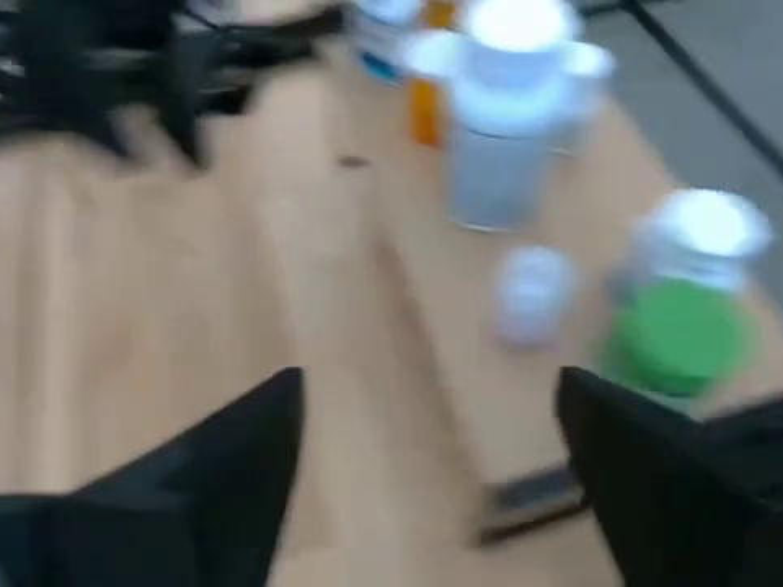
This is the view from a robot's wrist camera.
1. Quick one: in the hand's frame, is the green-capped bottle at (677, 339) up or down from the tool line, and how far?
You'd move 3.7 cm down.
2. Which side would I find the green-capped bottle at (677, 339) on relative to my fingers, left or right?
It's right for the green-capped bottle at (677, 339).
